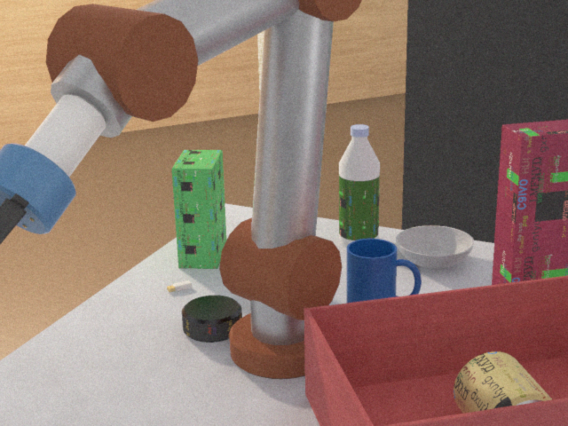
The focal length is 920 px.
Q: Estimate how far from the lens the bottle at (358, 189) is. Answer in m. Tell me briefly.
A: The camera depth at the bottle at (358, 189) is 1.53 m.
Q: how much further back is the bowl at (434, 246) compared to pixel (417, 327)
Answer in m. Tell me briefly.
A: Depth-wise, the bowl at (434, 246) exceeds pixel (417, 327) by 0.40 m.
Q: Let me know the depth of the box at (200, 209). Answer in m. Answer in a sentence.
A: The range from the camera to the box at (200, 209) is 1.47 m.
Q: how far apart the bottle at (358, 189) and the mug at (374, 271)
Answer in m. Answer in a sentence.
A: The estimated distance from the mug at (374, 271) to the bottle at (358, 189) is 0.26 m.
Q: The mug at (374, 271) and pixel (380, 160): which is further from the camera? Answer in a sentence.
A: Ranking the mug at (374, 271) and pixel (380, 160) by depth, the farther comes out as pixel (380, 160).
